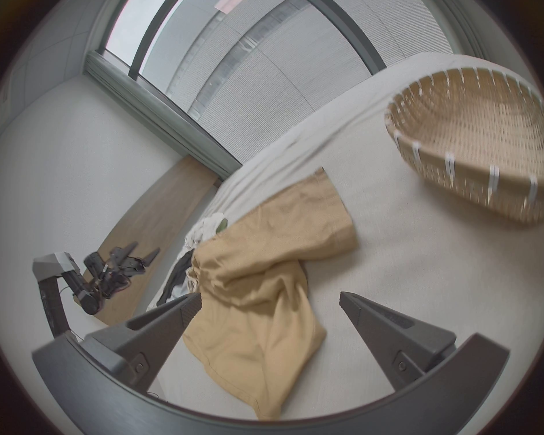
Which of these two is further from the camera: pixel (291, 266), pixel (316, 132)? Tell me briefly.
Answer:
Probably pixel (316, 132).
Which is nearer to the camera, would you say: pixel (216, 167) or pixel (188, 209)? Tell me briefly.
Answer:
Pixel (188, 209), by the look of it.
Estimate depth: pixel (150, 296). Tell me briefly.
Answer:
697mm, roughly.
which one closer to camera, pixel (328, 284) or pixel (255, 158)? Answer in a sentence.
Answer:
Pixel (328, 284) is nearer.
What's the straight distance from pixel (255, 158) over to pixel (328, 284)? Tell me briefly.
Answer:
1040mm
